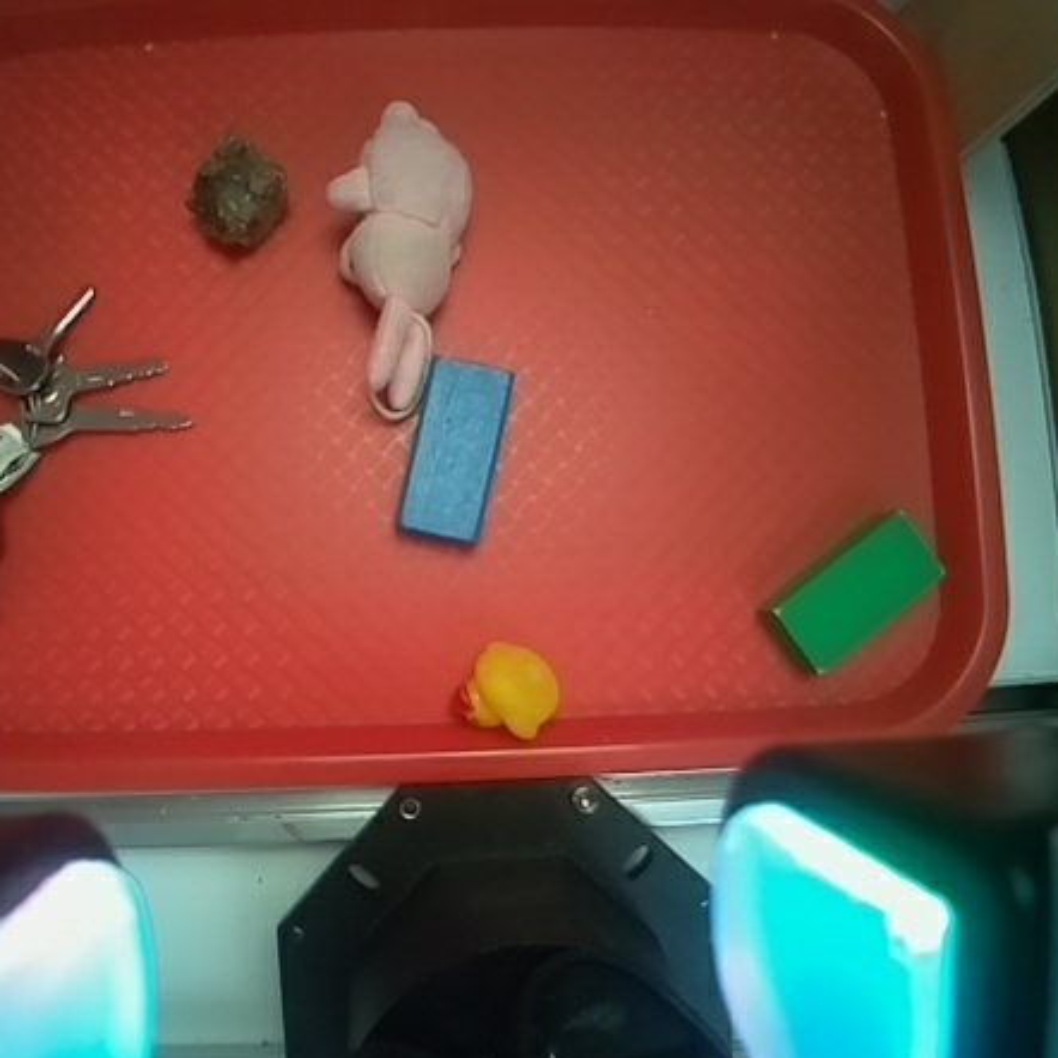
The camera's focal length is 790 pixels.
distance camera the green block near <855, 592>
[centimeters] 27.2cm
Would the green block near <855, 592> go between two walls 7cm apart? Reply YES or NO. YES
